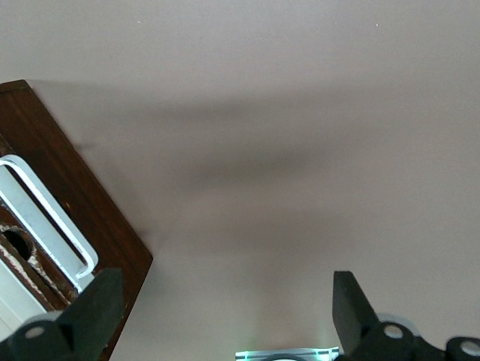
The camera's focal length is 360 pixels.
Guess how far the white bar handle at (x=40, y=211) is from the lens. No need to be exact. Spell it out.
Forty-two centimetres
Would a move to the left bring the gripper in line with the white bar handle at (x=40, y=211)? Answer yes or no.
Yes
